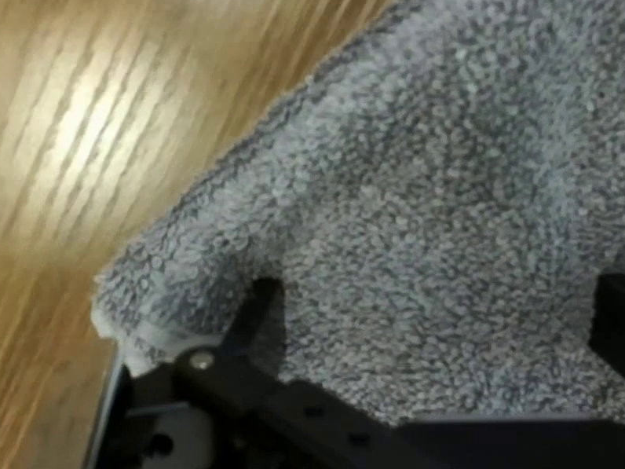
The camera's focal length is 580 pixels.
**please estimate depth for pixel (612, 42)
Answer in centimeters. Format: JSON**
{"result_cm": 13.6}

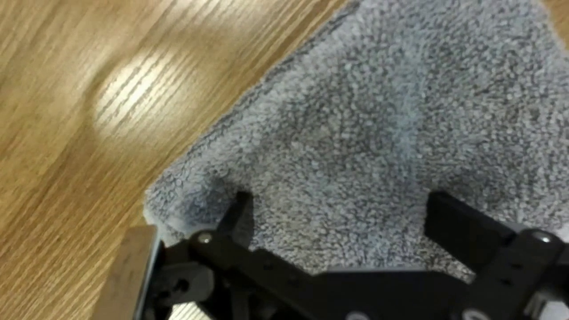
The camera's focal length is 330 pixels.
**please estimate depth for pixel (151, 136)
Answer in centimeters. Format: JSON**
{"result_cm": 15.4}

